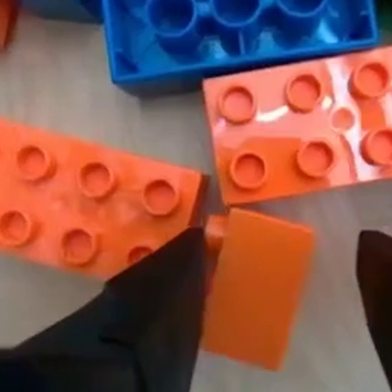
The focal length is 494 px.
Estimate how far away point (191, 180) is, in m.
0.113
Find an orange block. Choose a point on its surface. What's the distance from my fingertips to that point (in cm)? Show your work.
Where the fingertips would meet: pixel (289, 245), depth ≈ 10.9 cm
Orange block: pixel (258, 284), depth ≈ 9.8 cm
Ahead = object depth - fingertip depth = 9.8 - 10.9 = -1.1 cm
Right of the fingertips ≈ -0.7 cm
Down from the fingertips ≈ 0.6 cm
Distance = √(ahead² + right² + down²) = √((-1.1)² + (-0.7)² + 0.6²) = 1.4 cm
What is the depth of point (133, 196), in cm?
11.3
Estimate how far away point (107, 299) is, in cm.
6.9
